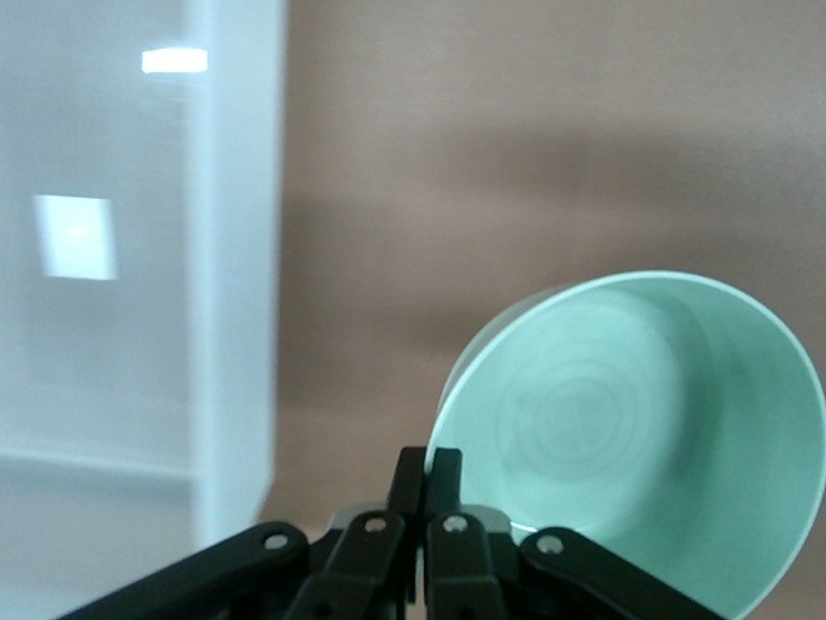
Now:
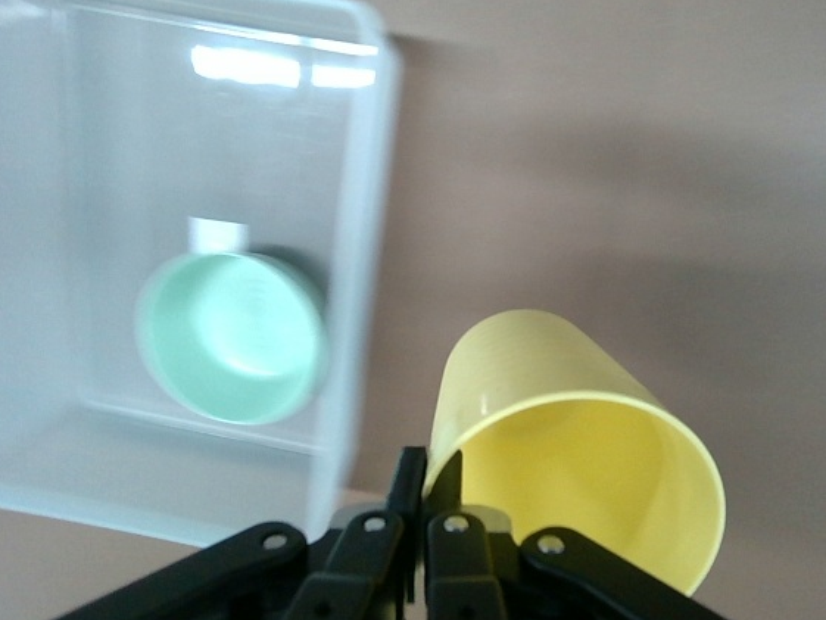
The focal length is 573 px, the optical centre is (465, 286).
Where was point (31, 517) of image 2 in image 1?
out of view
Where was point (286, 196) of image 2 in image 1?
[153, 160]
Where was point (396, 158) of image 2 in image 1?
[292, 102]
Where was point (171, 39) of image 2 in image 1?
out of view
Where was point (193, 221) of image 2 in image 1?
[41, 202]
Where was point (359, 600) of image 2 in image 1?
on the gripper
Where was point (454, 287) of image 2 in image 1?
[378, 267]
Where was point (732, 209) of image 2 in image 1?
[721, 147]
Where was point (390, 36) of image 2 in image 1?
out of view
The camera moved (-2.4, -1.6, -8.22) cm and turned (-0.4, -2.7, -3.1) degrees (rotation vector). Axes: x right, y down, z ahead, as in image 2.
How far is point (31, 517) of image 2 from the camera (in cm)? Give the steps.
Match in image 1: out of view, so can't triangulate
Estimated depth ≈ 48.7 cm
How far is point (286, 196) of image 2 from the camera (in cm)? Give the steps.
Match in image 1: (153, 160)
Lens distortion: small
With the camera's turn undone = (153, 160) rotated by (0.4, 2.7, 3.1) degrees = (194, 143)
Disparity in x = 194 - 286 = -92 px
Pixels from centre = 194 - 465 = -271 px
Depth = (focal length * move right - pixels from centre * move ahead) / disparity = (573 * (-2.4) - (-271) * (-8.22)) / (-92) = (-1375.2 - 2227.62) / (-92) = -3602.82 / (-92) = 39.2 cm
